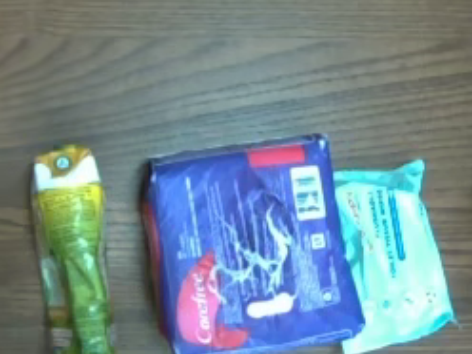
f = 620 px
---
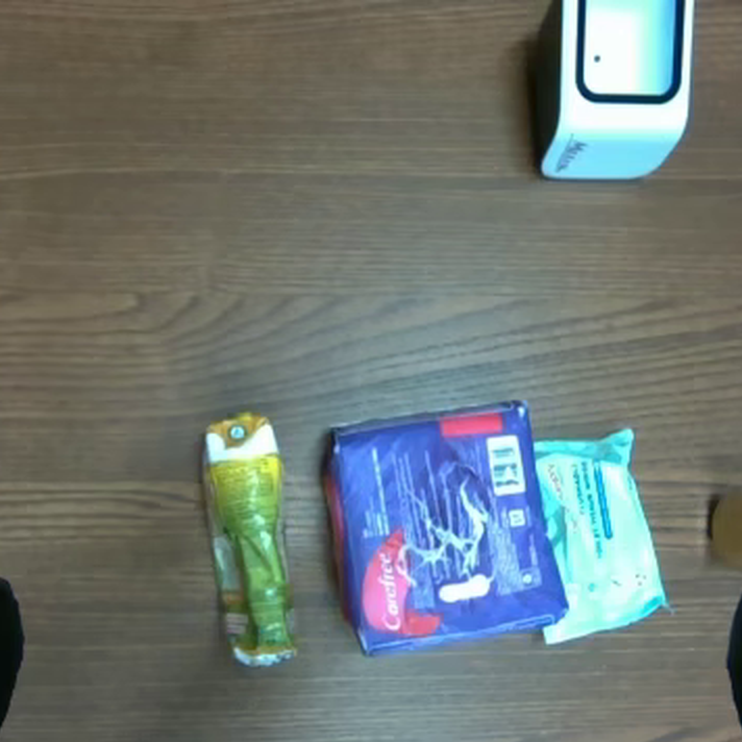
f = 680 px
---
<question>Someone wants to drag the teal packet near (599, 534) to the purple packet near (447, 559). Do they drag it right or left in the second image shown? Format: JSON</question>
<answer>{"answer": "left"}</answer>
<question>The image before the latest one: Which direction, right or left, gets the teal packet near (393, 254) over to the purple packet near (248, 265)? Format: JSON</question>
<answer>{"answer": "left"}</answer>
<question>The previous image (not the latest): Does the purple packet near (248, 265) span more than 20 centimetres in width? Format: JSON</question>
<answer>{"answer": false}</answer>
